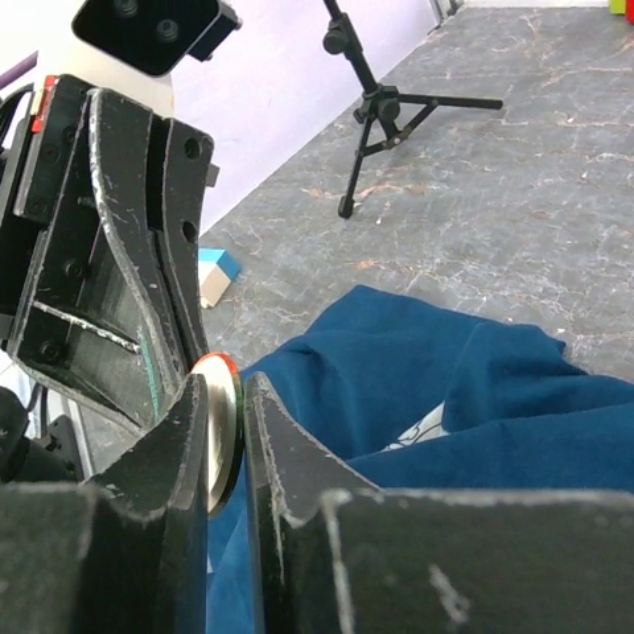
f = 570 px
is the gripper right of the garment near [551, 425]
No
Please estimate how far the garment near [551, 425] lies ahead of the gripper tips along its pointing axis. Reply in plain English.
To be level with the garment near [551, 425], the gripper must still advance 6 centimeters.
